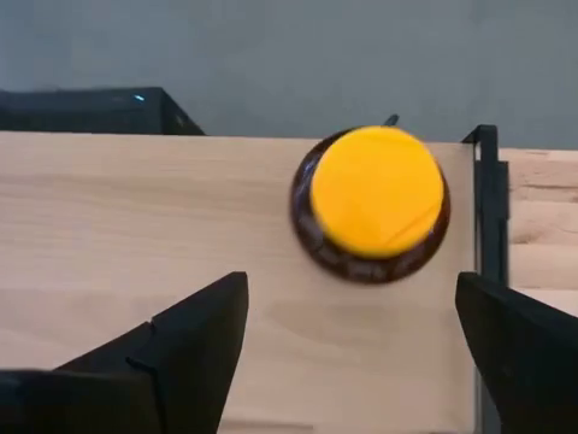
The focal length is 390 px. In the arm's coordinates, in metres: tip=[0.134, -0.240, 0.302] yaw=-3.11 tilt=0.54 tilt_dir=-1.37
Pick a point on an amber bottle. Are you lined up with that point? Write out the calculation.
Amber bottle: pixel (377, 193)
Going straight down, the gripper lands at: (358, 286)
Offset right in the image ~ 0.007 m
Offset up in the image ~ 0.032 m
Image right, in the arm's axes = (cos(yaw), sin(yaw)) = (cos(-3.11), sin(-3.11)) = (-1.000, -0.032)
Image up, in the arm's axes = (-sin(yaw), cos(yaw)) = (0.032, -1.000)
Move = offset right * image right + offset up * image up = 0.007 * (-1.000, -0.032) + 0.032 * (0.032, -1.000) = (-0.006, -0.032) m
Goal = tip + move = (0.134, -0.240) + (-0.006, -0.032) = (0.128, -0.272) m
Length of the move = sqrt((-0.006)**2 + (-0.032)**2) = 0.033 m
Lined up (within 0.02 m)? 0.033 >= 0.02, so no
